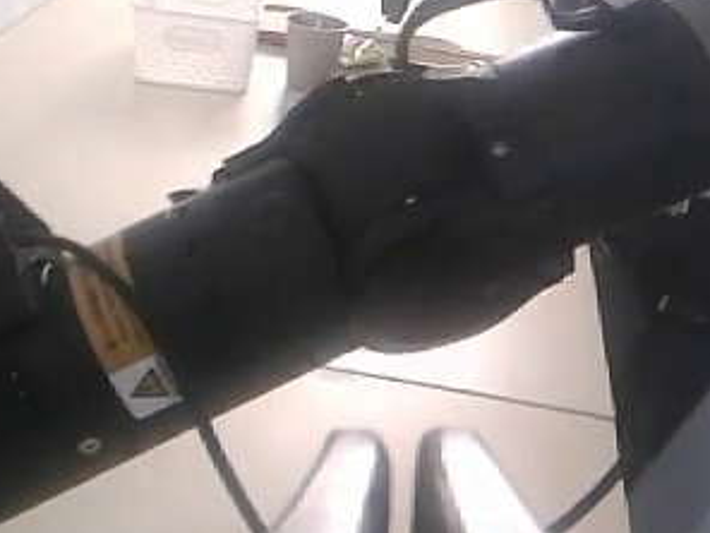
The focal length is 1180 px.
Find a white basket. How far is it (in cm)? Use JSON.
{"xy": [195, 18], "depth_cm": 122.0}
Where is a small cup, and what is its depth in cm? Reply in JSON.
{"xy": [313, 49], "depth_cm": 127.5}
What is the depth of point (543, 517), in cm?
70.5
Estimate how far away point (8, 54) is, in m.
1.224
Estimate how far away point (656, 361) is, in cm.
124.5
